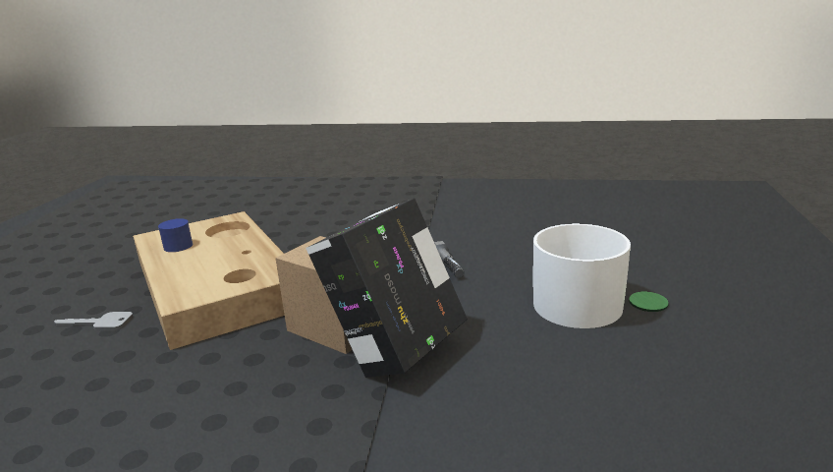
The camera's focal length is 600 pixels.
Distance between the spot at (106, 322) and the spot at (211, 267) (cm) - 7.9 cm
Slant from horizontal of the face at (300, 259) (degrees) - 1°
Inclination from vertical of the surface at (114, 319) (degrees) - 89°
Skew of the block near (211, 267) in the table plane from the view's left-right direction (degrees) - 60°
